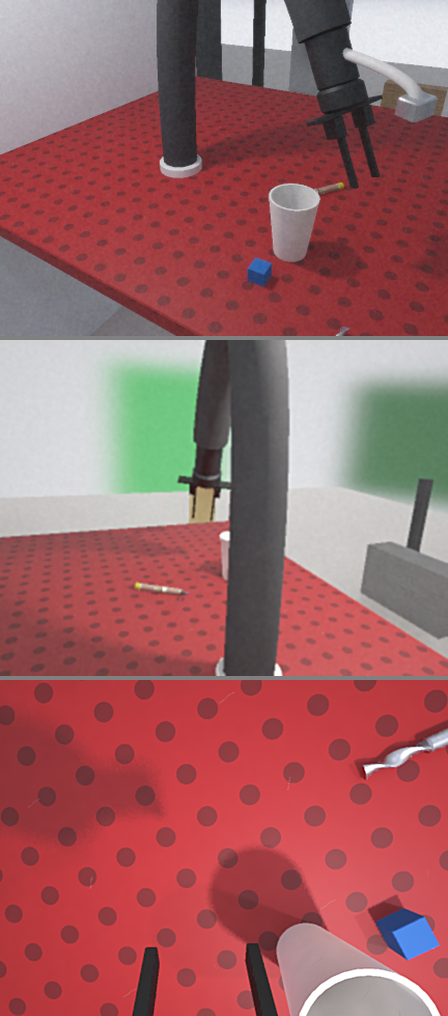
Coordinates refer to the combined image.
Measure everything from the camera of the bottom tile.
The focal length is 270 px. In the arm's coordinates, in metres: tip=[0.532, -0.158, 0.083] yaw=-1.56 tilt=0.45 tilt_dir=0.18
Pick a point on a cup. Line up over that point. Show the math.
Cup: at (333, 963)
Spot straight below the gripper: (210, 891)
Gap right in the image ≈ 0.070 m
Gap up in the image ≈ -0.022 m
Image right, in the arm's axes = (cos(yaw), sin(yaw)) = (cos(-1.56), sin(-1.56)) = (0.011, -1.000)
Image up, in the arm's axes = (-sin(yaw), cos(yaw)) = (1.000, 0.011)
Move = gap right × image right + gap up × image up = 0.070 × (0.011, -1.000) + (-0.022) × (1.000, 0.011) = (-0.021, -0.070) m
Target = tip + move = (0.532, -0.158) + (-0.021, -0.070) = (0.511, -0.228) m
Length of the move = √((-0.021)² + (-0.070)²) = 0.073 m
Lined up before the move (within 0.02 m)? 0.073 ≥ 0.02, so no
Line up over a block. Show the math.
Block: at (407, 933)
Spot straight below the gripper: (210, 891)
Gap right in the image ≈ 0.151 m
Gap up in the image ≈ -0.030 m
Image right, in the arm's axes = (cos(yaw), sin(yaw)) = (cos(-1.56), sin(-1.56)) = (0.011, -1.000)
Image up, in the arm's axes = (-sin(yaw), cos(yaw)) = (1.000, 0.011)
Move = gap right × image right + gap up × image up = 0.151 × (0.011, -1.000) + (-0.030) × (1.000, 0.011) = (-0.028, -0.151) m
Target = tip + move = (0.532, -0.158) + (-0.028, -0.151) = (0.504, -0.309) m
Length of the move = √((-0.028)² + (-0.151)²) = 0.154 m
Lined up before the move (within 0.02 m)? 0.154 ≥ 0.02, so no
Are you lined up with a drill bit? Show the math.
Drill bit: at (427, 745)
Spot straight below the gripper: (210, 891)
Gap right in the image ≈ 0.172 m
Gap up in the image ≈ 0.115 m
Image right, in the arm's axes = (cos(yaw), sin(yaw)) = (cos(-1.56), sin(-1.56)) = (0.011, -1.000)
Image up, in the arm's axes = (-sin(yaw), cos(yaw)) = (1.000, 0.011)
Move = gap right × image right + gap up × image up = 0.172 × (0.011, -1.000) + 0.115 × (1.000, 0.011) = (0.117, -0.171) m
Target = tip + move = (0.532, -0.158) + (0.117, -0.171) = (0.649, -0.329) m
Length of the move = √(0.117² + (-0.171)²) = 0.207 m
Lined up (within 0.02 m)? 0.207 ≥ 0.02, so no
